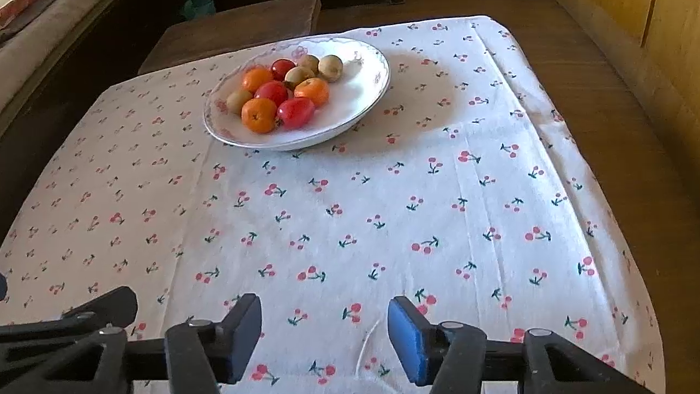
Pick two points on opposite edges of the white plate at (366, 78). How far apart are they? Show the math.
Physical size ~ 18.4 cm
Edge pixels: (204, 124), (387, 63)
Size in pixels = sqrt((387 - 204)**2 + (124 - 63)**2) = 193 px
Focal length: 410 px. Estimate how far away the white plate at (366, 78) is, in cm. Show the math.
Depth = focal length * physical size / size in pixels = 410 * 18.4 / 193 = 39.1 cm
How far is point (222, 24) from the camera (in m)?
0.599
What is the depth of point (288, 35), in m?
0.524
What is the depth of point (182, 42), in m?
0.590
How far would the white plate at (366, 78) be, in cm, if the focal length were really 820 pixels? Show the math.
Depth = focal length * physical size / size in pixels = 820 * 18.4 / 193 = 78.2 cm
